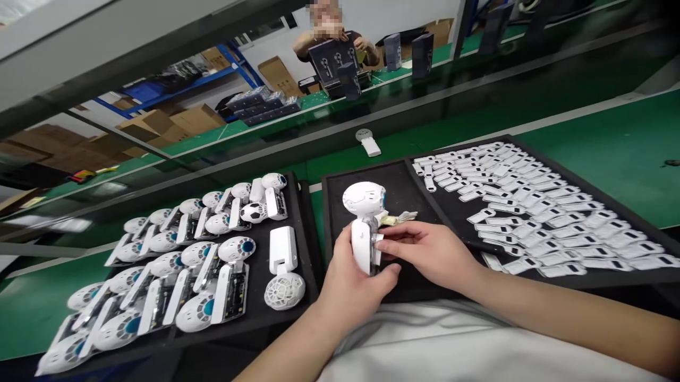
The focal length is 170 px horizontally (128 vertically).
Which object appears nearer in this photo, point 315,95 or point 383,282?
point 383,282

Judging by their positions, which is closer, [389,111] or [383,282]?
[383,282]

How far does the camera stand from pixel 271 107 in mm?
1030

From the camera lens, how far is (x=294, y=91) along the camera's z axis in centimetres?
234.7

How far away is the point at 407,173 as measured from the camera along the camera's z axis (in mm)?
471

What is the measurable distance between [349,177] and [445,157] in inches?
11.24

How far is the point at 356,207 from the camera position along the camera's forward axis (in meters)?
0.21

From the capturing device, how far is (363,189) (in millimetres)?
214

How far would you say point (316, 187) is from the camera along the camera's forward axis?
552 millimetres

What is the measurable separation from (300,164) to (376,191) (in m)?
0.56

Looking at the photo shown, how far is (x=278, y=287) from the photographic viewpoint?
0.26 meters

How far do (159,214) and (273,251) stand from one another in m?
0.44

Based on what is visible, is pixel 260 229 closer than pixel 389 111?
Yes

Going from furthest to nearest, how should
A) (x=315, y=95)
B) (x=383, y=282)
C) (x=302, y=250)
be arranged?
(x=315, y=95) → (x=302, y=250) → (x=383, y=282)

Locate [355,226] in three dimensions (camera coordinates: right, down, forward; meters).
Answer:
(0.014, 0.068, 0.223)

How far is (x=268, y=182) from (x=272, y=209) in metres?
0.10

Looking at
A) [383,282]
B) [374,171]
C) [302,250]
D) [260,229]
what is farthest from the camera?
[374,171]

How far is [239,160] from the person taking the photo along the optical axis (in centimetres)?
92.0

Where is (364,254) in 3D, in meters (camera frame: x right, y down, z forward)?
(0.026, 0.116, 0.218)

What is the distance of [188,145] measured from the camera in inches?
49.14

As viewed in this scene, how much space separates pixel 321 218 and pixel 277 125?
3.391 feet

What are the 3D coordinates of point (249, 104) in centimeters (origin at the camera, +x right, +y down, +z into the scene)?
(-58.7, -68.0, 101.3)

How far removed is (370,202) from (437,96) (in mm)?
1040
